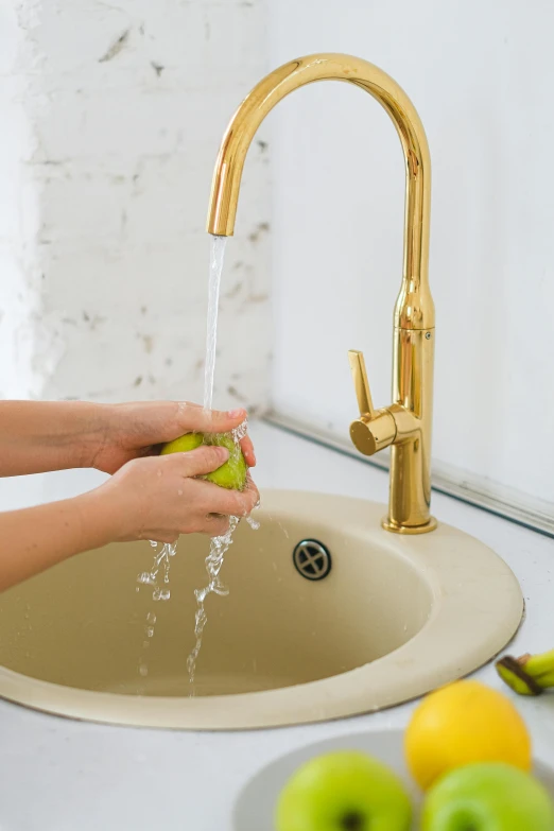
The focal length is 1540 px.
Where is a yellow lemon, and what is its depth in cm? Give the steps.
Position in the image: (464, 731)
Endpoints: (404, 742), (523, 722)
Apparent span = sqrt((523 - 404)^2 + (742 - 722)^2) = 121 px
Actual span: about 7.3 cm
Distance from the camera = focal length * actual span / apparent span = 1540 * 7.3 / 121 = 92.9 cm
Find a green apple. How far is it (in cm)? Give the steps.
Position in the image: (225, 470)
Endpoints: (179, 436), (245, 474)
Apparent span = sqrt((245 - 179)^2 + (474 - 436)^2) = 76 px
Actual span: about 6.2 cm
Distance from the camera = focal length * actual span / apparent span = 1540 * 6.2 / 76 = 125.6 cm
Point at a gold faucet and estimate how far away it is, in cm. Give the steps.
Position in the image: (412, 288)
Endpoints: (306, 58), (433, 525)
Apparent span = sqrt((433 - 306)^2 + (525 - 58)^2) = 484 px
Actual span: about 40.5 cm
Distance from the camera = focal length * actual span / apparent span = 1540 * 40.5 / 484 = 128.9 cm
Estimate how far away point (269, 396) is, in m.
1.81
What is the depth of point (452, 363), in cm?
147.9
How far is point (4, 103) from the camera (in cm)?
162.1
